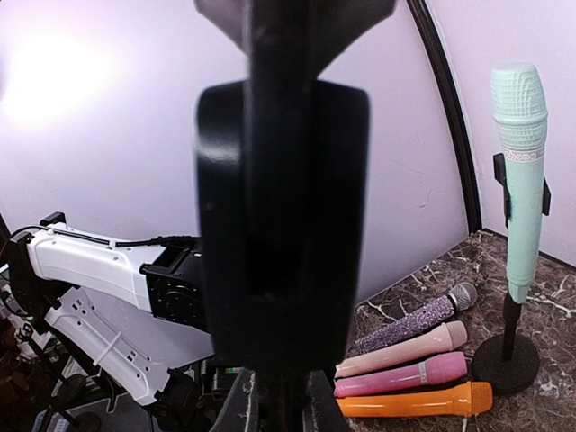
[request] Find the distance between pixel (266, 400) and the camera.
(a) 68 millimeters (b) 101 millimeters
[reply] (a)
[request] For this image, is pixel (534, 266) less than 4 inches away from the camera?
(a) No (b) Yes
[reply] (a)
